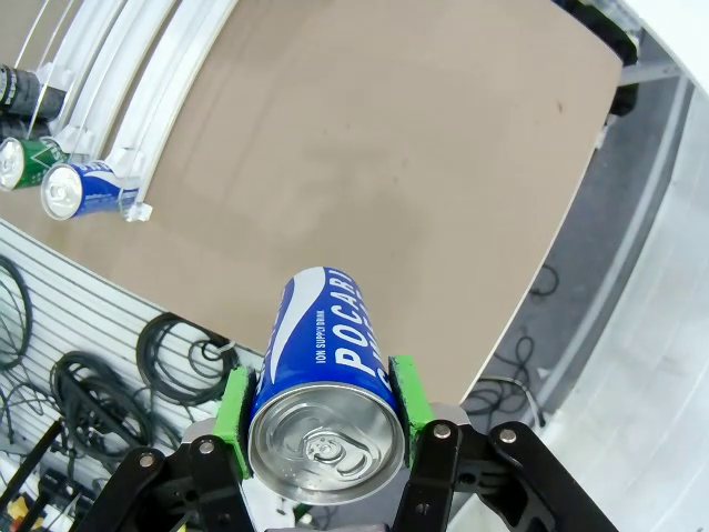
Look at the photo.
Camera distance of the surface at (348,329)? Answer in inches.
5.6 inches

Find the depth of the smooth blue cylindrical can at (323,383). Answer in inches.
4.3 inches

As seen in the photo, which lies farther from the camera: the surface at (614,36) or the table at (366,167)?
the surface at (614,36)

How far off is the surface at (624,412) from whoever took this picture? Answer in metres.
1.187 metres

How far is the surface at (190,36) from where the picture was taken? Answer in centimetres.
39.5 centimetres

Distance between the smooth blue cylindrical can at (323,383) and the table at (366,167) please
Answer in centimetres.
37.6 centimetres

